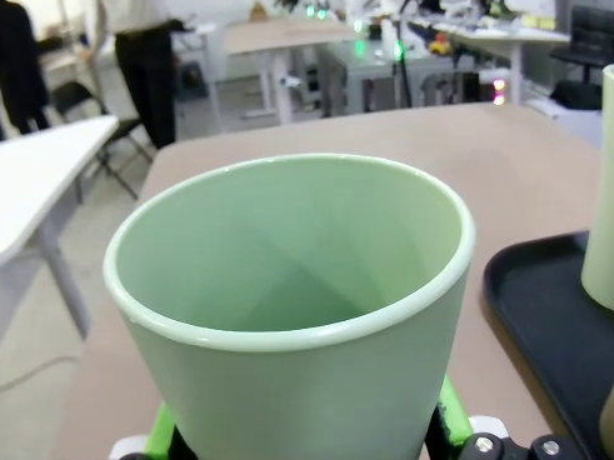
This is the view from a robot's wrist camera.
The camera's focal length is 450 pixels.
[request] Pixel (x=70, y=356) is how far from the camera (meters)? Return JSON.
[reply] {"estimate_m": 1.400}
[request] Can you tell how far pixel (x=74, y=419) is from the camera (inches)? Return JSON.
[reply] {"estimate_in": 9.6}
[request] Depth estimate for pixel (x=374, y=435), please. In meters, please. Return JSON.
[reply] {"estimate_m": 0.080}
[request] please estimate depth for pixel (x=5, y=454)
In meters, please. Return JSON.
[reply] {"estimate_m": 1.030}
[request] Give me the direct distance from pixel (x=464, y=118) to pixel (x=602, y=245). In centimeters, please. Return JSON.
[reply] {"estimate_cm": 42.4}
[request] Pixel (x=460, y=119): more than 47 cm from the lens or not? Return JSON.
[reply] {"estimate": true}
